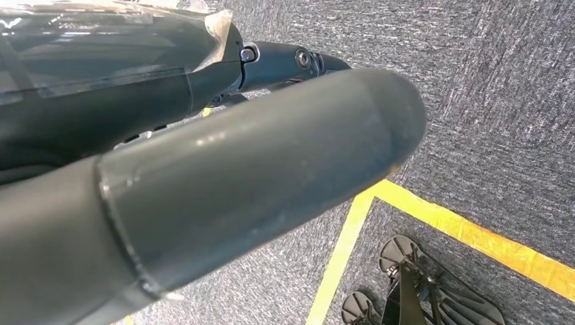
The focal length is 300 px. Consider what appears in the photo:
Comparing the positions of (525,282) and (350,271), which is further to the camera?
(350,271)

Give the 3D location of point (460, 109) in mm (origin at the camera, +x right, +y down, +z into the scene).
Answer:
(300, -96, 506)

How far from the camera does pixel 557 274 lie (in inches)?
16.68

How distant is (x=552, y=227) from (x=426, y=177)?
190 millimetres

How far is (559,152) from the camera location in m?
0.423

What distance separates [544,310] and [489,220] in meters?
0.142

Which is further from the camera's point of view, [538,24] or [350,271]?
[350,271]

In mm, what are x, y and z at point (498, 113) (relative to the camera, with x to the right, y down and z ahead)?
(341, -83, 471)

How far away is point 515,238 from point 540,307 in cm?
10.3

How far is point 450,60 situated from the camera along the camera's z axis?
51.6 cm

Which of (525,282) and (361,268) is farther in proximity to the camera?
(361,268)

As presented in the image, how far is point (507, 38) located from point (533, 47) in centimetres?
3.9

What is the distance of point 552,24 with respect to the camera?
42.8 centimetres

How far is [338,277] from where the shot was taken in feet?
2.176

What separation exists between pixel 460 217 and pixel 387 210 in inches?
5.14

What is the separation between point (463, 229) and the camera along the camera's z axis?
19.76 inches

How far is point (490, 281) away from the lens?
0.476 metres

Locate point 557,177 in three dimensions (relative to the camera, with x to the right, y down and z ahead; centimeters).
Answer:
(39.4, 1.8, 42.3)

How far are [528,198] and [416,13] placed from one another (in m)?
0.377

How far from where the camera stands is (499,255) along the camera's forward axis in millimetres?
468

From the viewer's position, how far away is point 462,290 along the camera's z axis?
0.493 meters
